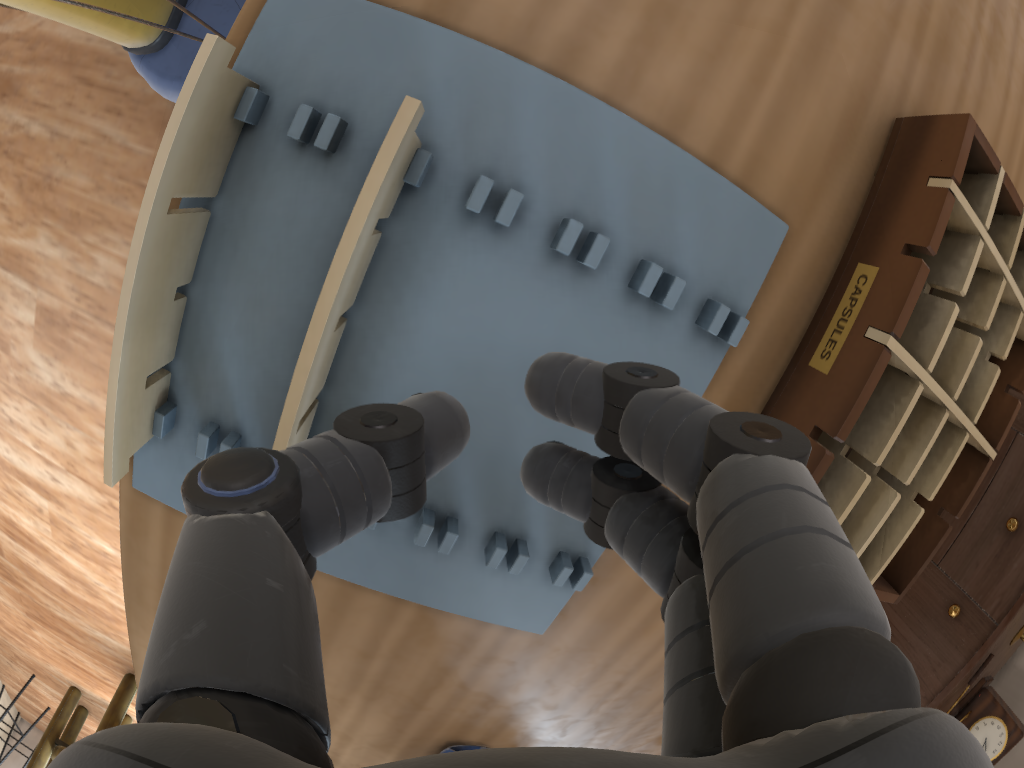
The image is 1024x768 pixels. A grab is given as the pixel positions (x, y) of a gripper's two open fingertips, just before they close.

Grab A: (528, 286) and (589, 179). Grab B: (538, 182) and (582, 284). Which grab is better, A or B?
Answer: A

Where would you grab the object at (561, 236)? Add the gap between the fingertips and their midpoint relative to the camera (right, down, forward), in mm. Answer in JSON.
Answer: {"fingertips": [[537, 284], [585, 184]], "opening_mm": 53, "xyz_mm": [23, -70, 220]}

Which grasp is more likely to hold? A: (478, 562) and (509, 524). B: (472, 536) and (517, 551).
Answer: A

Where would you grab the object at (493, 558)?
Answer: [[476, 562], [513, 524]]

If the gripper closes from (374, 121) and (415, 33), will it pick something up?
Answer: No

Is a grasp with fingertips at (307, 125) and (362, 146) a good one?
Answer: No

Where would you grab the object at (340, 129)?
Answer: [[317, 183], [352, 89]]

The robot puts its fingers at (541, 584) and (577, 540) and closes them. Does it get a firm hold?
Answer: Yes

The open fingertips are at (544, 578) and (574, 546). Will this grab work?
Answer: Yes

